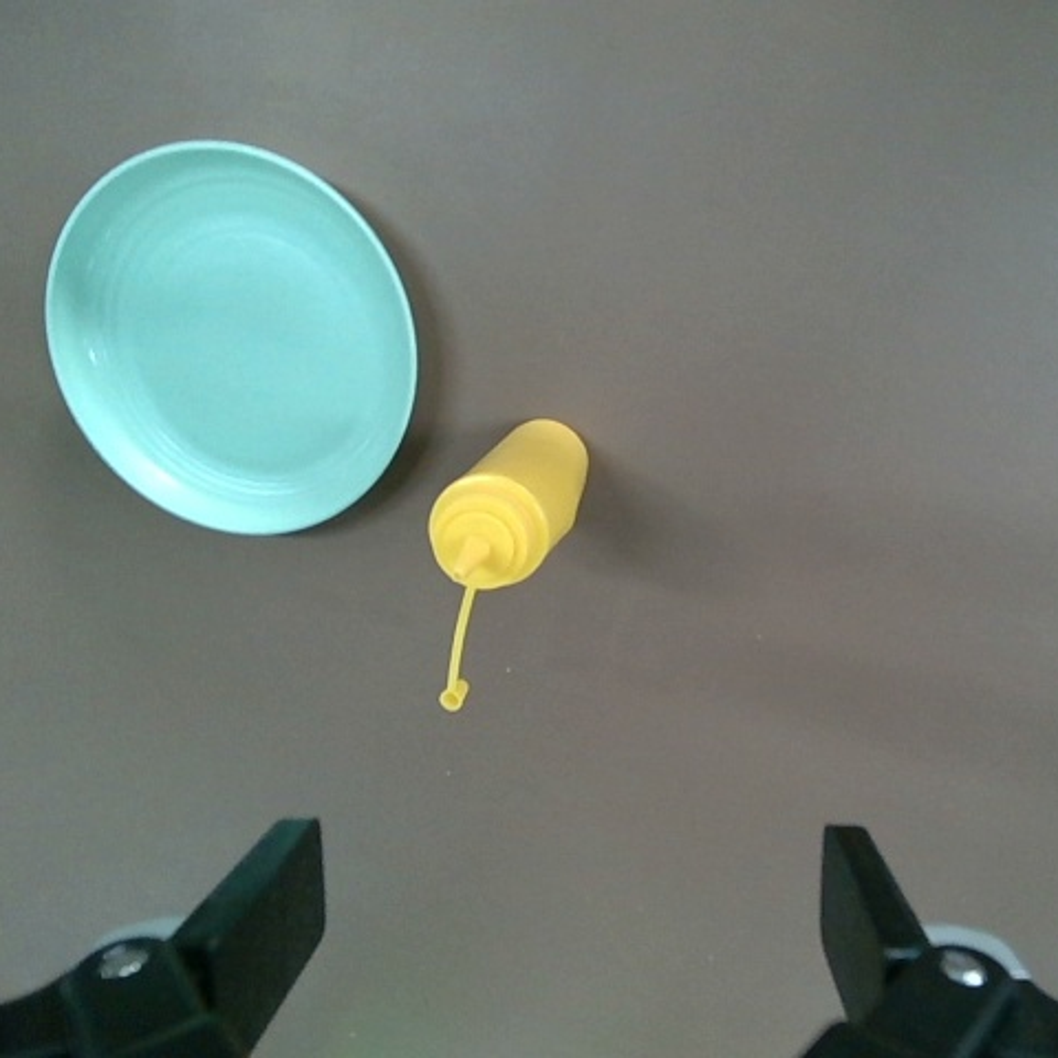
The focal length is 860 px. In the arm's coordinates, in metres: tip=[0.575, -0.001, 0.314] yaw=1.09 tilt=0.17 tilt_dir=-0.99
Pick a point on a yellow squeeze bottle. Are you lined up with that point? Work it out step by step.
Yellow squeeze bottle: pixel (494, 523)
Where the gripper would land: (657, 492)
Gap right in the picture ≈ -0.052 m
Gap up in the picture ≈ 0.022 m (measured in the arm's xy plane; from this camera angle, the point appears below the landing spot)
Picture right, in the arm's axes = (cos(yaw), sin(yaw)) = (cos(1.09), sin(1.09)) = (0.462, 0.887)
Picture up, in the arm's axes = (-sin(yaw), cos(yaw)) = (-0.887, 0.462)
Move = gap right × picture right + gap up × picture up = -0.052 × (0.462, 0.887) + 0.022 × (-0.887, 0.462) = (-0.044, -0.036) m
Target = tip + move = (0.575, -0.001) + (-0.044, -0.036) = (0.531, -0.037) m
Distance to move = √((-0.044)² + (-0.036)²) = 0.057 m
Lined up (within 0.02 m)? 0.057 ≥ 0.02, so no
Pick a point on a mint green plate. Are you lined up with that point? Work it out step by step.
Mint green plate: pixel (230, 331)
Where the gripper would land: (657, 492)
Gap right in the picture ≈ -0.228 m
Gap up in the picture ≈ 0.090 m
Picture right, in the arm's axes = (cos(yaw), sin(yaw)) = (cos(1.09), sin(1.09)) = (0.462, 0.887)
Picture up, in the arm's axes = (-sin(yaw), cos(yaw)) = (-0.887, 0.462)
Move = gap right × picture right + gap up × picture up = -0.228 × (0.462, 0.887) + 0.090 × (-0.887, 0.462) = (-0.185, -0.161) m
Target = tip + move = (0.575, -0.001) + (-0.185, -0.161) = (0.390, -0.162) m
Distance to move = √((-0.185)² + (-0.161)²) = 0.245 m
Lined up (within 0.02 m)? 0.245 ≥ 0.02, so no
